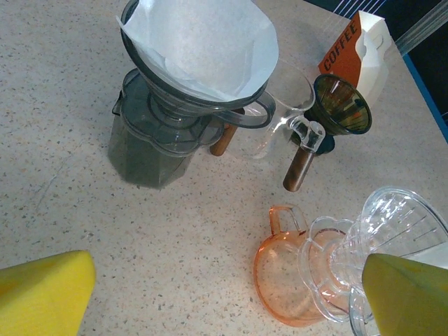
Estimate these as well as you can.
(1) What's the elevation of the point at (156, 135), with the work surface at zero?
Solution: Approximately 3.9 in
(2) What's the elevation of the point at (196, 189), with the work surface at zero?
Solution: Approximately 0.0 in
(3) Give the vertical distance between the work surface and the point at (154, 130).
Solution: Approximately 3.9 in
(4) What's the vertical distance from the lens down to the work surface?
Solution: Approximately 11.5 in
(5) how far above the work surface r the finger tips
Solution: Approximately 8.0 in
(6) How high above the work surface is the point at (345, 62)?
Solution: Approximately 2.5 in
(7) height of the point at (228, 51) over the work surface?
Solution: Approximately 6.5 in
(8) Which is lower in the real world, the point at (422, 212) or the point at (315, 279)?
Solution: The point at (315, 279)
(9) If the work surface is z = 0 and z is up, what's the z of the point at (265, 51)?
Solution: Approximately 7.3 in
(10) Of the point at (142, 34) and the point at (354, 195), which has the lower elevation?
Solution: The point at (354, 195)
